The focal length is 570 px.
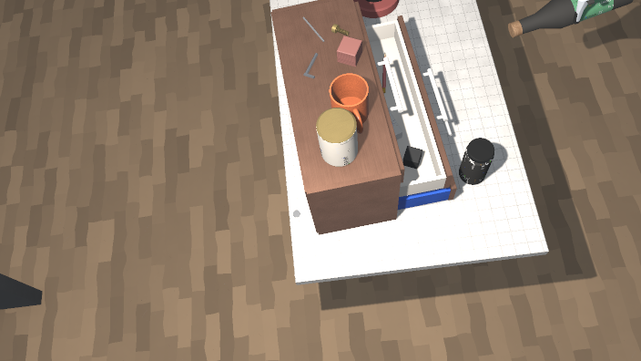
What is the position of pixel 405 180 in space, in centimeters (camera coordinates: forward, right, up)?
(127.7, 18.9, 0.1)

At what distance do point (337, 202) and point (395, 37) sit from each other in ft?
1.599

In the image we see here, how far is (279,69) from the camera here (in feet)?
5.044

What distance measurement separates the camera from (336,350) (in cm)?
189.8

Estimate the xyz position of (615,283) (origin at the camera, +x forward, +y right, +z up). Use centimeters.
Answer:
(190.9, 96.4, -33.7)

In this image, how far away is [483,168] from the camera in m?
1.271

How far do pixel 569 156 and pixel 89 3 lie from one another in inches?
84.95

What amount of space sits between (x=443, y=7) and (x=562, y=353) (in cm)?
113.3

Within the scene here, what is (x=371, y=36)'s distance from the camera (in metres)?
1.410

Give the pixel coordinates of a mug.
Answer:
[350,95]

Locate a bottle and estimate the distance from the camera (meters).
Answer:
(567,6), 1.116 meters

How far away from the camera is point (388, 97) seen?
53.72 inches

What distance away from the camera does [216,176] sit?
7.170ft

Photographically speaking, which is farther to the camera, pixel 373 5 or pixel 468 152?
pixel 373 5

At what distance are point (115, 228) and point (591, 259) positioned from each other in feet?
5.543

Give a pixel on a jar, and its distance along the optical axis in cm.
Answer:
[476, 160], 124.5 cm

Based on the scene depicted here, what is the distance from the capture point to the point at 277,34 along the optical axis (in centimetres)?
126.7

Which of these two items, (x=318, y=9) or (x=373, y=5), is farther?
(x=373, y=5)

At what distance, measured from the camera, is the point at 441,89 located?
57.88 inches
